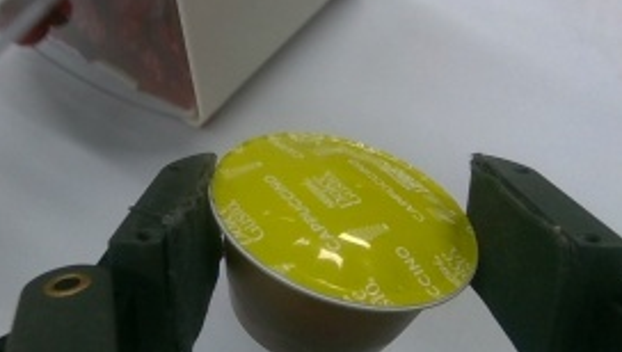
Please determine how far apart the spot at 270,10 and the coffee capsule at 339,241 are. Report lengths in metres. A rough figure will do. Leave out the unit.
0.14
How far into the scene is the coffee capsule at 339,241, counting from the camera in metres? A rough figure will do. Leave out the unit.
0.09
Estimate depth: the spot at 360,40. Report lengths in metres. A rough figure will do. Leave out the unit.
0.25
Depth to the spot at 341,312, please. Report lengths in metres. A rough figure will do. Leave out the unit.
0.08
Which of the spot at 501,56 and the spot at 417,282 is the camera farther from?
spot at 501,56
